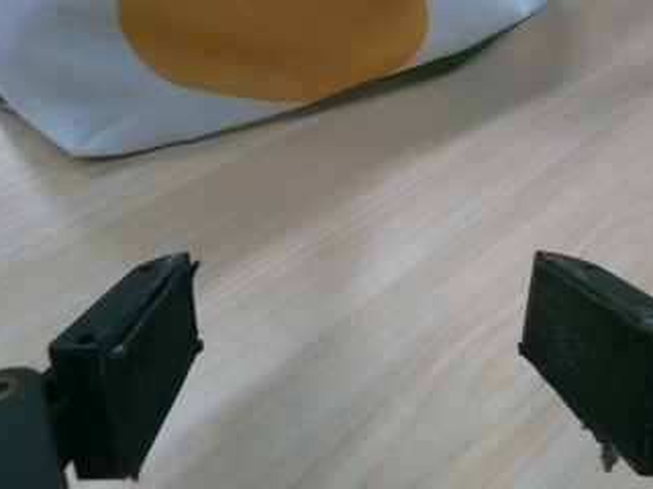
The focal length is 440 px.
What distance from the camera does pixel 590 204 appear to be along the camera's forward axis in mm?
189

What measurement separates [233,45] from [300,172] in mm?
54

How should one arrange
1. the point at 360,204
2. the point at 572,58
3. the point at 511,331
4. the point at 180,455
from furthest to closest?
the point at 572,58
the point at 360,204
the point at 511,331
the point at 180,455

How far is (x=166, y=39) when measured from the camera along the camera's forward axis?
14.0 centimetres

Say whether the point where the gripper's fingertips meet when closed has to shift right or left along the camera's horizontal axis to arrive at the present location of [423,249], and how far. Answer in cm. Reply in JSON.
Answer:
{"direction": "right", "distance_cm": 2.7}

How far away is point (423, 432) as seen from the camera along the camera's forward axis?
129 millimetres

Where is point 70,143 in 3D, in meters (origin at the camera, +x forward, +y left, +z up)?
(0.158, 0.092, 0.036)

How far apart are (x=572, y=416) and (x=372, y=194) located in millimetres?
103

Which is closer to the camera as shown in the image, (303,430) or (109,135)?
(303,430)

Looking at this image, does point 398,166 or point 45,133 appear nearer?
point 45,133

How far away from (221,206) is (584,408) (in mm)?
131

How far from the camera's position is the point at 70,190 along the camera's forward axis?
165mm

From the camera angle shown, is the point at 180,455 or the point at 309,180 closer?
the point at 180,455

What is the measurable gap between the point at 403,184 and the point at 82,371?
0.145 m

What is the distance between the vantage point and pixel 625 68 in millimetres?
254

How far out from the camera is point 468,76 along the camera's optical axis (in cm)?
23.3

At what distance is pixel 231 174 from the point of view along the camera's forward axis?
6.98 inches

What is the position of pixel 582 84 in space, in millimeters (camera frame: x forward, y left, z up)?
(240, -140, 88)

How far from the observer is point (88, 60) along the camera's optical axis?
142 millimetres

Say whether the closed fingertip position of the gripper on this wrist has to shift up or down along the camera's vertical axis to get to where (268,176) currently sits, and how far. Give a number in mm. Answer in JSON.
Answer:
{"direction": "up", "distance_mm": 35}

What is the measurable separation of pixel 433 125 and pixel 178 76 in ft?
0.377

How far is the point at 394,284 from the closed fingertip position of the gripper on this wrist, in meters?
0.045

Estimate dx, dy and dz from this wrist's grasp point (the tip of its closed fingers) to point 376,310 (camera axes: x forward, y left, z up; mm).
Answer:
(36, -7, -15)

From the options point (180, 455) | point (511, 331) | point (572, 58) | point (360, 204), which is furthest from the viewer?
point (572, 58)

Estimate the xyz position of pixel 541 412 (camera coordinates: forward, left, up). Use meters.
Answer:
(0.135, -0.066, -0.052)

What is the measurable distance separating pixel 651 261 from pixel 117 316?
0.632 feet

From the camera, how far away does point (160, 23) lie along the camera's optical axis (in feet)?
0.443
